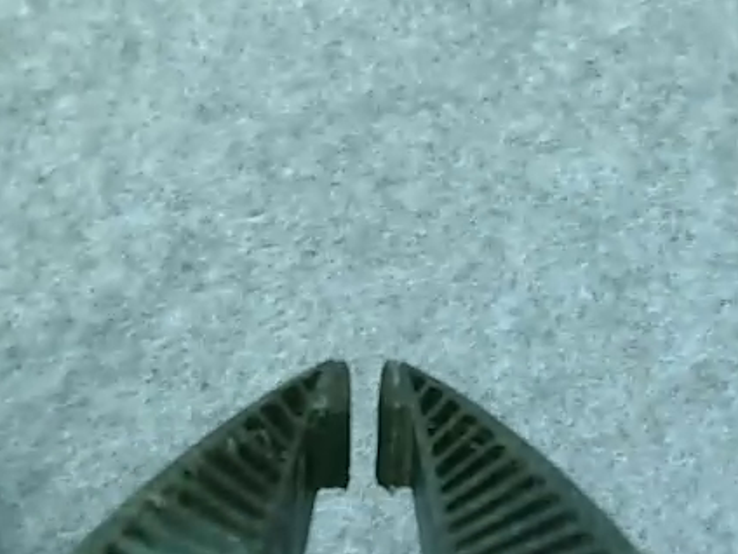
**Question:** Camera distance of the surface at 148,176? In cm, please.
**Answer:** 18.6

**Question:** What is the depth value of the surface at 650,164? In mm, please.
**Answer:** 201

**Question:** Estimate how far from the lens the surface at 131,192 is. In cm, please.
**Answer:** 18.5

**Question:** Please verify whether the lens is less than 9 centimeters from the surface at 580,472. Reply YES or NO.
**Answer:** NO.

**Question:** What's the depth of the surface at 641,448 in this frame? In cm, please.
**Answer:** 19.1

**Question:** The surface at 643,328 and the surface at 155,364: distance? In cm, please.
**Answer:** 11.8

